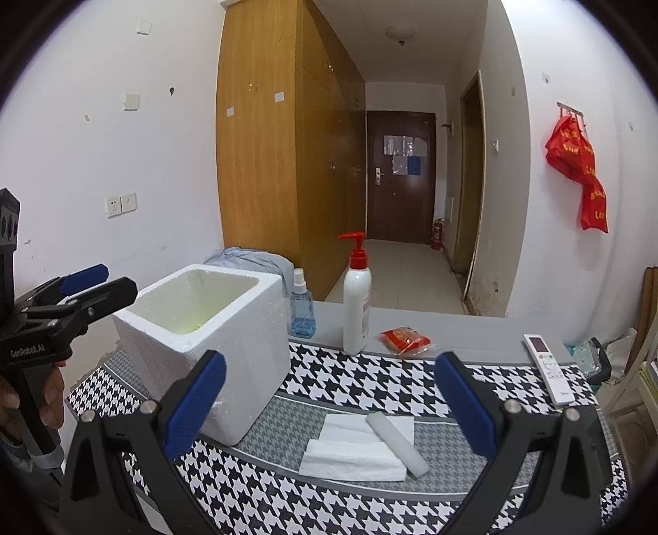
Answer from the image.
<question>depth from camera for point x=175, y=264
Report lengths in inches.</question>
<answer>about 49.4 inches</answer>
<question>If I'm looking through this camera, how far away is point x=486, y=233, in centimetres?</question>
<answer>about 159.6 centimetres</answer>
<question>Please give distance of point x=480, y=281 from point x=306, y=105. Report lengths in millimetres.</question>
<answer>about 1764 millimetres</answer>
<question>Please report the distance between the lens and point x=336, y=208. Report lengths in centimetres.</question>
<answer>about 220.9 centimetres</answer>
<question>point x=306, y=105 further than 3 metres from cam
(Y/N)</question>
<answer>N</answer>
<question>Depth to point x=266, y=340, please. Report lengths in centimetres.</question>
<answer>about 29.9 centimetres</answer>
